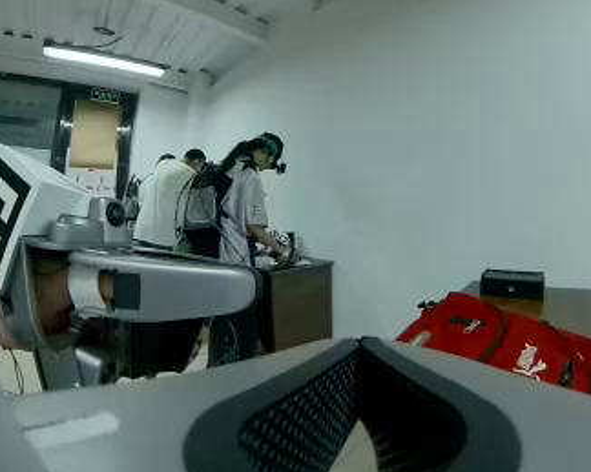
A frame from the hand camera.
Tell me if the spot at column 360, row 259 is beyond 700mm from the camera.
=> Yes
Tell me the distance from the viewpoint to the spot at column 456, row 343. Measure in mm. Just the number.
=> 413
For the log: distance between the spot at column 360, row 259 and the spot at column 478, row 252, in mm? Just the number.
=> 731
Please tell me whether the spot at column 478, row 252 or the spot at column 553, row 250 is farther from the camera.
=> spot at column 478, row 252
Tell me which of the spot at column 493, row 210 and the spot at column 411, row 301 is more distant from the lens.
=> spot at column 411, row 301
how far away is the spot at column 365, row 205 from the camera in this shot
Measure in mm. Just the number.
=> 1608
How far from the spot at column 456, row 343 is the spot at column 493, row 210, in mm? Just the number.
=> 908
